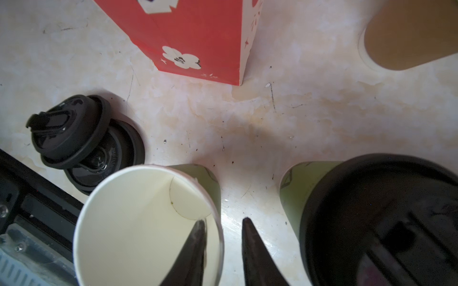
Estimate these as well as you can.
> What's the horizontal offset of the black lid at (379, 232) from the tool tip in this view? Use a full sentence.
The left-right offset of the black lid at (379, 232) with respect to the end effector is 6.2 cm to the right.
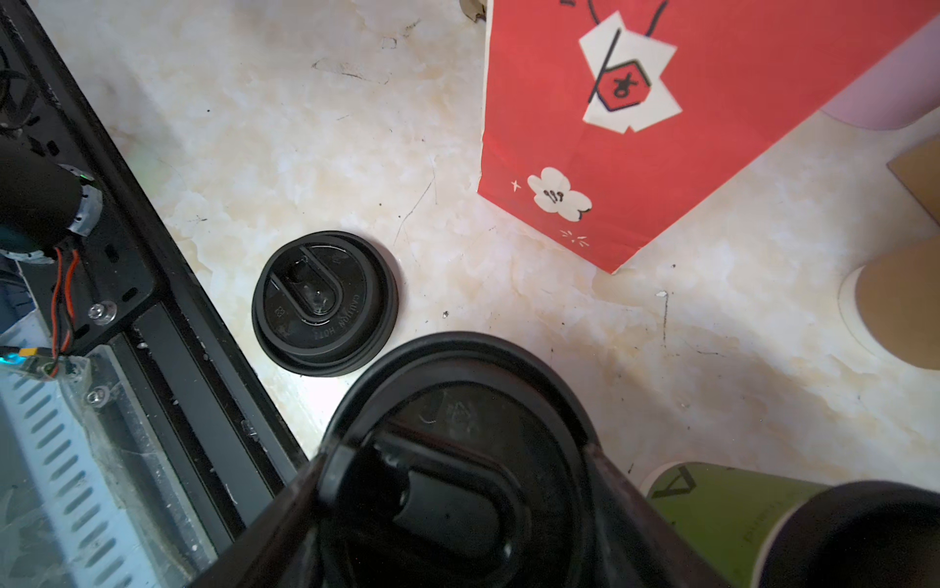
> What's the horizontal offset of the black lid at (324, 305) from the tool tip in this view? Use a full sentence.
The left-right offset of the black lid at (324, 305) with respect to the end effector is 7.7 cm to the left.
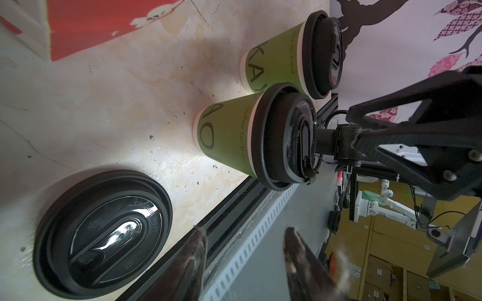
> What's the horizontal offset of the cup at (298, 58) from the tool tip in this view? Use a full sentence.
The left-right offset of the cup at (298, 58) with respect to the end effector is 6.1 cm to the right.
